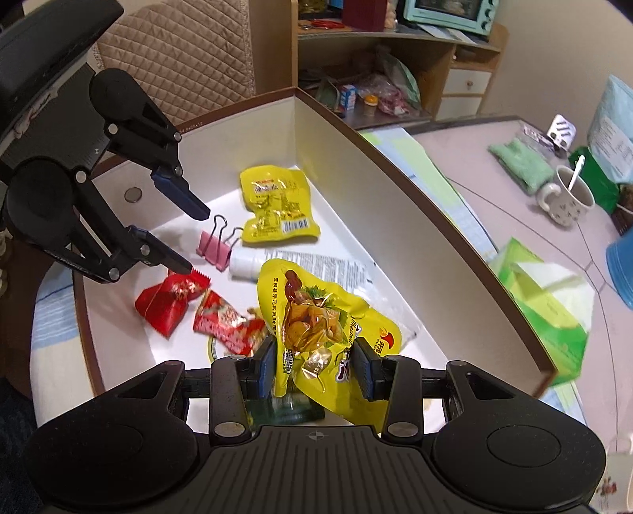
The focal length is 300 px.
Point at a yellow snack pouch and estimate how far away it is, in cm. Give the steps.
Location: (275, 193)
Edge pixels: (246, 205), (310, 199)
Size in pixels = √((310 - 246)² + (205 - 199)²) = 64 px
True size ≈ 7.1 cm
Depth = focal length × true size / size in pixels = 300 × 7.1 / 64 = 33.3 cm
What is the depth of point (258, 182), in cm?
31.6
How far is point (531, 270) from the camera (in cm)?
20.5
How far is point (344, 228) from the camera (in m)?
0.314
